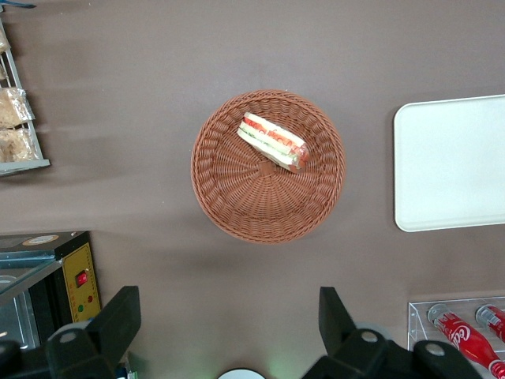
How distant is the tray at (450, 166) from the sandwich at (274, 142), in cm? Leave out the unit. 38.8
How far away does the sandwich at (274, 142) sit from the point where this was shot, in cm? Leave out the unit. 52.4
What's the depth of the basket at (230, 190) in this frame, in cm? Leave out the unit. 63.3
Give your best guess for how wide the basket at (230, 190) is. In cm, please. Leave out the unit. 29.3
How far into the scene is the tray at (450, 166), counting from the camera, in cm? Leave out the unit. 63.1
